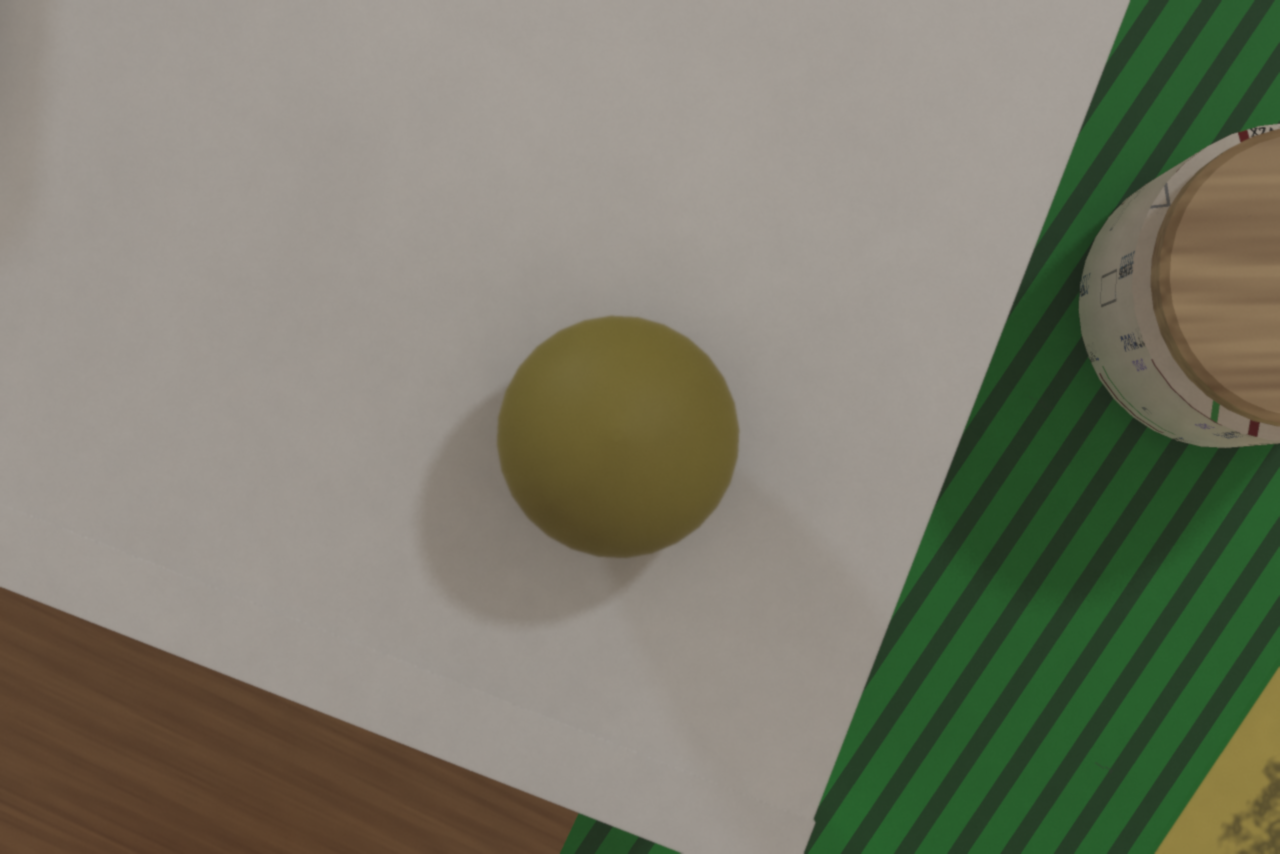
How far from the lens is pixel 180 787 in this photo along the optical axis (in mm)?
731

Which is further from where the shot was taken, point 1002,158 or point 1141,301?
point 1141,301

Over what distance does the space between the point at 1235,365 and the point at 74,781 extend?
0.32 meters

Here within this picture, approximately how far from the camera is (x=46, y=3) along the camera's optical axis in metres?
0.48

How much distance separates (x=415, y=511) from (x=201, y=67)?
0.278 ft

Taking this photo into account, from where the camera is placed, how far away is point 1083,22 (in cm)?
48.2

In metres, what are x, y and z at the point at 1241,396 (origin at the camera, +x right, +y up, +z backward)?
(0.135, 0.007, -0.629)

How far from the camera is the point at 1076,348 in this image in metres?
0.73

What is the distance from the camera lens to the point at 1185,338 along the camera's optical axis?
2.066 ft

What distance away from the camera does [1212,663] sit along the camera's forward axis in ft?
2.40

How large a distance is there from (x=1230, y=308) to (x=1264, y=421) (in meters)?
0.03

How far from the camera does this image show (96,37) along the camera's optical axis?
48.1cm

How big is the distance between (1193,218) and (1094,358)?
9.5 cm

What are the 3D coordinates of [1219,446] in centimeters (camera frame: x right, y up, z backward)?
(14.9, -0.5, -72.0)

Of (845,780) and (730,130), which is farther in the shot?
(845,780)

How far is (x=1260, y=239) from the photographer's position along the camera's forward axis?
0.63 metres

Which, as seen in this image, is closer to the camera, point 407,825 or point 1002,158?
point 1002,158
